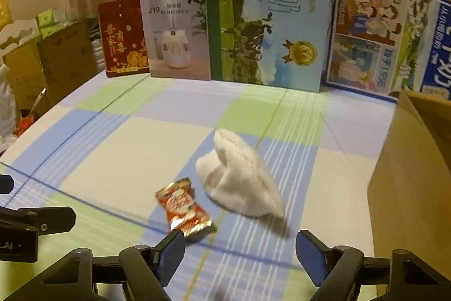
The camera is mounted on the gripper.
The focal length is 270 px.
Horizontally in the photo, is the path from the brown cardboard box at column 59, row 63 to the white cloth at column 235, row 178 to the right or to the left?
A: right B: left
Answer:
A
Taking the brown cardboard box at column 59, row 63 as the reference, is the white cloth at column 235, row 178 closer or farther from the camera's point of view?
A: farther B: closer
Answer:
B
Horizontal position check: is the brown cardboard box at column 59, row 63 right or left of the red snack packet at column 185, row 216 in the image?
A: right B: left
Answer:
B
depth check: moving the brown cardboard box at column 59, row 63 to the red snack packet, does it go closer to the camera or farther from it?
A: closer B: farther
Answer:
A
